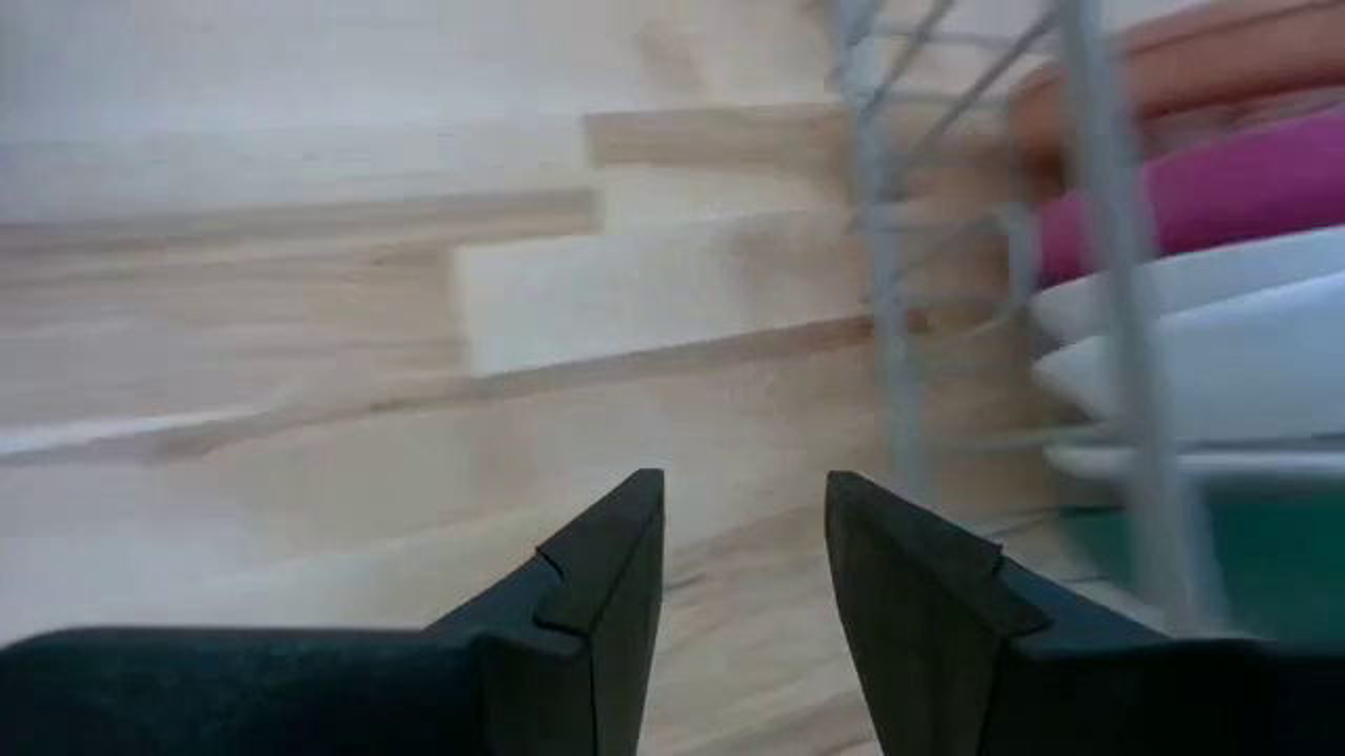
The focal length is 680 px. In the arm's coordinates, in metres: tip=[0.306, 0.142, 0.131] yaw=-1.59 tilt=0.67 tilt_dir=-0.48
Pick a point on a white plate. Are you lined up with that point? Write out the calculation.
White plate: pixel (1215, 274)
Spot straight below the gripper: (587, 528)
Gap right in the picture ~ 0.122 m
Gap up in the picture ~ 0.056 m
Picture right, in the arm's axes = (cos(yaw), sin(yaw)) = (cos(-1.59), sin(-1.59)) = (-0.019, -1.000)
Picture up, in the arm's axes = (-sin(yaw), cos(yaw)) = (1.000, -0.019)
Move = gap right * picture right + gap up * picture up = 0.122 * (-0.019, -1.000) + 0.056 * (1.000, -0.019) = (0.054, -0.123) m
New position = tip + move = (0.306, 0.142) + (0.054, -0.123) = (0.360, 0.019) m
Distance to move = sqrt(0.054**2 + (-0.123)**2) = 0.134 m
Lined up (within 0.02 m)? 0.134 >= 0.02, so no
